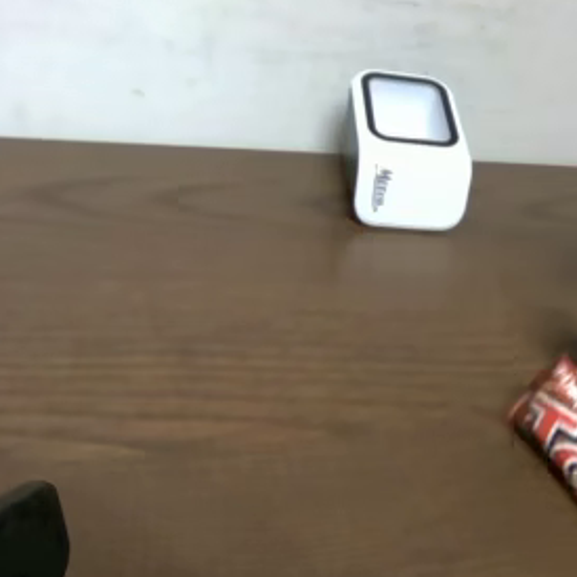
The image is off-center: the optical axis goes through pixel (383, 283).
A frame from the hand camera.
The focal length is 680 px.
Q1. What would the coordinates of the white barcode scanner be in the camera's reference frame (x right, y down, z forward), in meters?
A1. [0.015, -0.090, 0.497]

